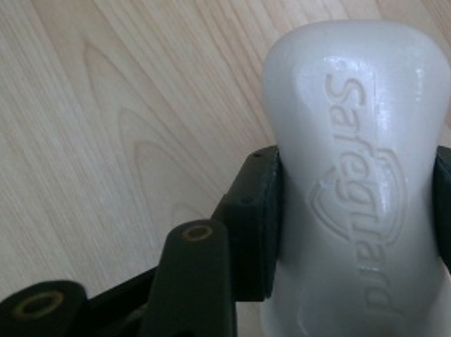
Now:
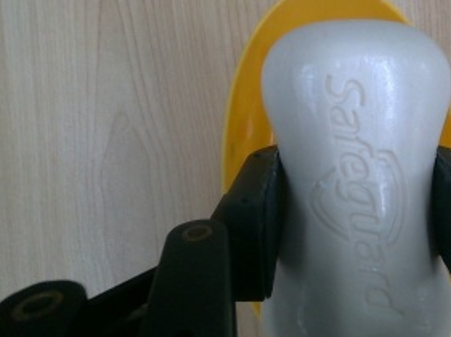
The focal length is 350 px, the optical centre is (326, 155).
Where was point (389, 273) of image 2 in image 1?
moved
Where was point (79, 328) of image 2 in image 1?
on the gripper
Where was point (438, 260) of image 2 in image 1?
on the gripper
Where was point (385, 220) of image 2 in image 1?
moved
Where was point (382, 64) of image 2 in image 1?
moved
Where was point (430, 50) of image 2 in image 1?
moved
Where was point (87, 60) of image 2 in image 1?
out of view
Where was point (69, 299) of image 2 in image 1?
on the gripper
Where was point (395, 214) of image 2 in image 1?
moved
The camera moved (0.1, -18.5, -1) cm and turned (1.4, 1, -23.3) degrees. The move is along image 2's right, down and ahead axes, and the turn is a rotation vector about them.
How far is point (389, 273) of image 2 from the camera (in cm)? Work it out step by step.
Match in image 1: it moved, so can't triangulate
Estimated depth ≈ 8.0 cm
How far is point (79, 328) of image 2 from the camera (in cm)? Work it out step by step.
Match in image 1: it moves with the camera, so can't triangulate
Estimated depth ≈ 5.3 cm
